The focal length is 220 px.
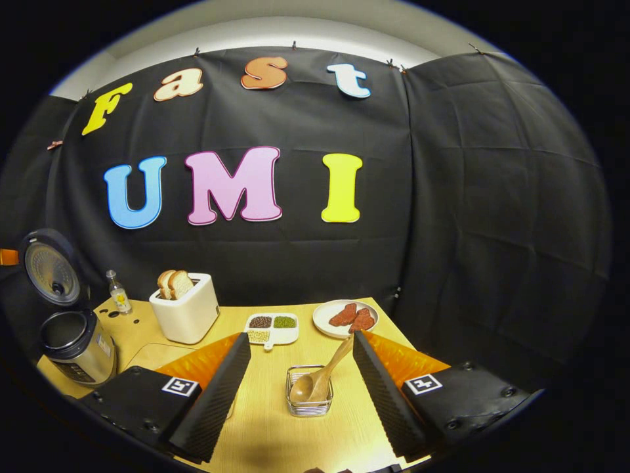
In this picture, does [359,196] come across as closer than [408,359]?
No

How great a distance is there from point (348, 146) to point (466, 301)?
841mm

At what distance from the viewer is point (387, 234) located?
0.888m

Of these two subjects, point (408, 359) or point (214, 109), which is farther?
point (214, 109)

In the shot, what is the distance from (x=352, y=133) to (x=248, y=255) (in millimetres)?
697

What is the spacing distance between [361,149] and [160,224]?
86.6 centimetres

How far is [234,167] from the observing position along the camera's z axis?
0.672m

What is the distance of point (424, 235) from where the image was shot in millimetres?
844

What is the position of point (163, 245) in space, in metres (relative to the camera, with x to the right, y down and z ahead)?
(-0.576, 0.034, 0.648)

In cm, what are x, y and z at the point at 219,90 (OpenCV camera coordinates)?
(-36.8, -67.5, 58.3)

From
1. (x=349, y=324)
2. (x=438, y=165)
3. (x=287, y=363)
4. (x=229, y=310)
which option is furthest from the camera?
(x=438, y=165)

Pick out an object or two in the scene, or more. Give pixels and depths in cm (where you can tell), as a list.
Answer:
- small bottle (117, 292)
- wooden table (273, 433)
- wire chopstick holder (310, 410)
- white toaster (185, 312): 41.7 cm
- cooker (77, 345)
- wooden spoon (326, 371): 27.1 cm

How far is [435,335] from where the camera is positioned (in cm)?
71.5

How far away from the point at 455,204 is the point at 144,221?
1.221m

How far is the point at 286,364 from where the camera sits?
40.1 cm

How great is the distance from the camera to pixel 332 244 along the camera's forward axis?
2.698 ft

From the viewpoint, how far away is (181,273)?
47.9 centimetres

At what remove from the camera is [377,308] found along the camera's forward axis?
0.645m
